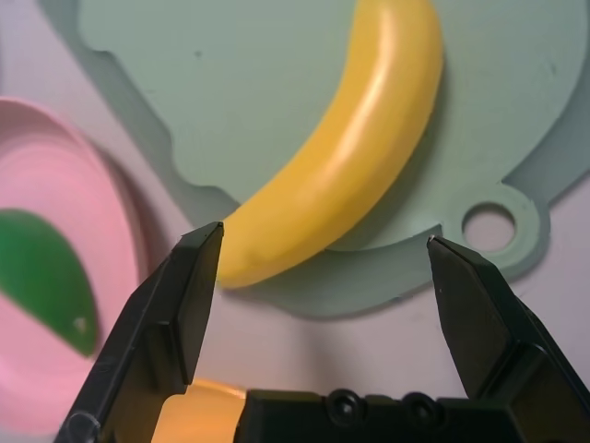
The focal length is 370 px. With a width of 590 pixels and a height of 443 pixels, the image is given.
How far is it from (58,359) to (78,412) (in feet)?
0.703

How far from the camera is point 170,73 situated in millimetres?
203

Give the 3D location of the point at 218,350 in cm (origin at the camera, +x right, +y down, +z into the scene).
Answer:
(-4.2, 7.0, 20.2)

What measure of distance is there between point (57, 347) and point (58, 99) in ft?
0.528

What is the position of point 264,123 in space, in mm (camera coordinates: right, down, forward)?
(-15, -51, 183)

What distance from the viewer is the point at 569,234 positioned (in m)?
0.142

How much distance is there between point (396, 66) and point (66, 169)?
203 millimetres

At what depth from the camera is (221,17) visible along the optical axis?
189 mm

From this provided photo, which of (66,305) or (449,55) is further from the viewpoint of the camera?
(66,305)

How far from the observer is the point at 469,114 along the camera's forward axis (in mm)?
149

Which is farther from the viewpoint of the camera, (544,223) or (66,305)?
(66,305)

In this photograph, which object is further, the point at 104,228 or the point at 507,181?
the point at 104,228

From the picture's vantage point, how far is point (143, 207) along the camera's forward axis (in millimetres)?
213

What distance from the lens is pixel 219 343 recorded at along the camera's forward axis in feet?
0.660

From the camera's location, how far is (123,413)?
6.6 centimetres

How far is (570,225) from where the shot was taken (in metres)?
0.142

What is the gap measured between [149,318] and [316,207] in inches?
3.03

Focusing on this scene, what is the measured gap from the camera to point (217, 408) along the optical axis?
19.6cm

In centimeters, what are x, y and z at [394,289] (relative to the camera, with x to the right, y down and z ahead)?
(4.6, 3.0, 16.8)

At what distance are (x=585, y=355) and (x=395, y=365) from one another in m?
0.074

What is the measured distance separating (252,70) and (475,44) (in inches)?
4.03
